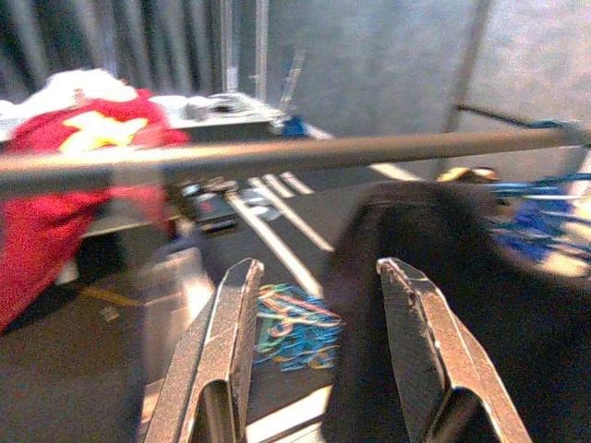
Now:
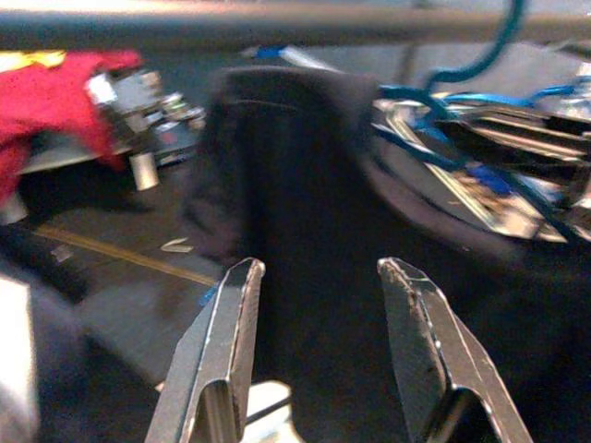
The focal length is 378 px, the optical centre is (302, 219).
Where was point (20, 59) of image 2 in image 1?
[99, 140]
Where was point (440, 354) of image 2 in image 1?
on the gripper
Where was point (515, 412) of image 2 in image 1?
on the gripper
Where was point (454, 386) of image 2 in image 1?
on the gripper
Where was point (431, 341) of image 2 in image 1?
on the gripper
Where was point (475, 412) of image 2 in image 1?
on the gripper
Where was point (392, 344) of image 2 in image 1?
on the gripper
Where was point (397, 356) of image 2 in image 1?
on the gripper
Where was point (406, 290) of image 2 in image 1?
on the gripper
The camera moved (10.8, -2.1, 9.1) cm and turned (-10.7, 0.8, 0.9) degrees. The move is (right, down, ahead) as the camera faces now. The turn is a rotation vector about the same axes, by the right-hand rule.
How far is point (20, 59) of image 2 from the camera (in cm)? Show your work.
Same point in image 1: (99, 140)
Lens distortion: small
Corrected for the turn = (99, 140) rotated by (10.7, -0.8, -0.9) degrees = (78, 65)
Disparity in x = 78 − 20 = 58 px
Pixels from centre = 78 − 302 = -224 px
Depth = (focal length × move right − pixels from centre × move ahead) / disparity = (378 × 10.8 − (-224) × 9.1) / 58 = (4082.4 − (-2038.4)) / 58 = 6120.8 / 58 = 105.5 cm
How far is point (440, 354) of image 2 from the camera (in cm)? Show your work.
Same point in image 1: it moves with the camera, so can't triangulate
Depth ≈ 7.2 cm
